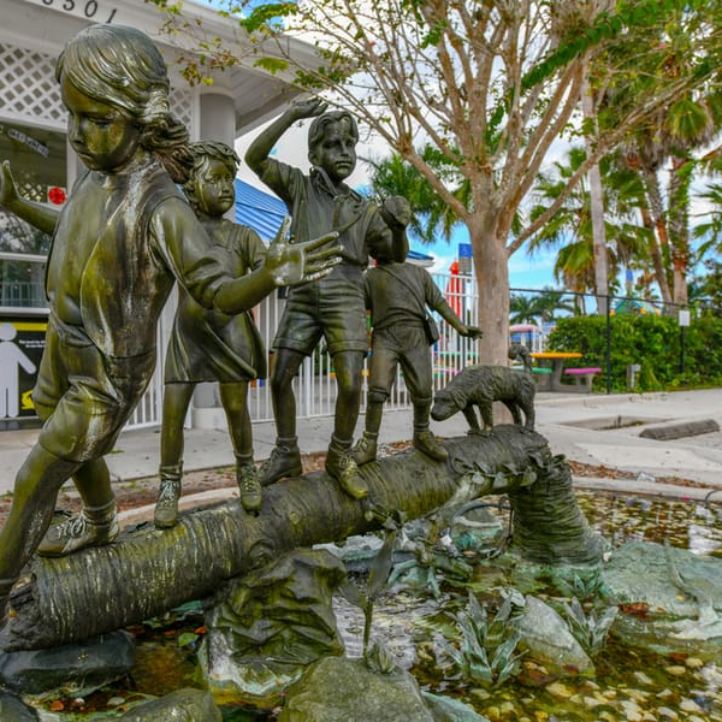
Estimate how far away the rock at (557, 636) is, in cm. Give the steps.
Edge pixels: (527, 595), (588, 675)
Physical size ≈ 33.0 cm
Size in the image = √((588 − 527)² + (675 − 595)²) = 101 px
Focal length ≈ 640 px
Distance from the camera = focal length × physical size ÷ size in the image = 640 × 33.0 ÷ 101 = 209.1 cm
